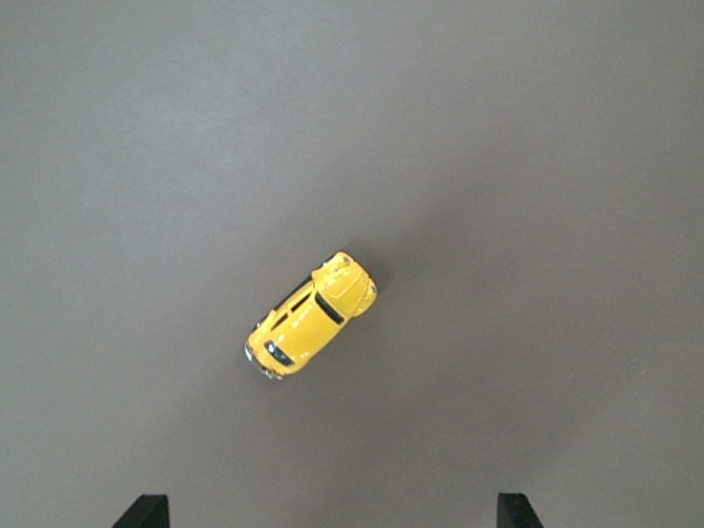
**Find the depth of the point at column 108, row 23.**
The point at column 108, row 23 sits about 384 mm away.

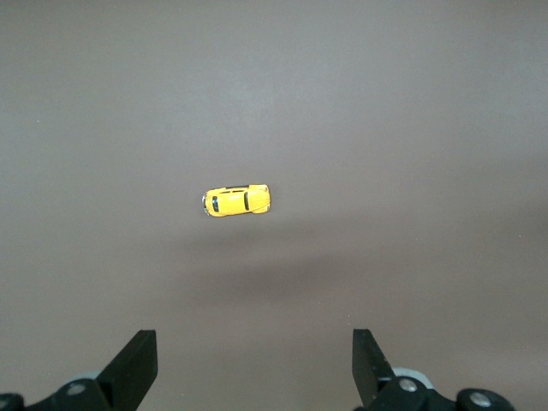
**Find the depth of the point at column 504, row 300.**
The point at column 504, row 300 sits about 612 mm away.

